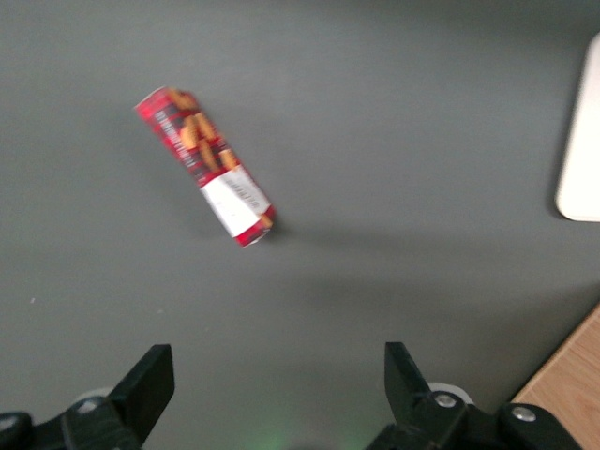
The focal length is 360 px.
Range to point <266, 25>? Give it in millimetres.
494 millimeters
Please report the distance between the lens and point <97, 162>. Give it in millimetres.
546 millimeters
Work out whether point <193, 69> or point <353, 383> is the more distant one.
Point <353, 383>
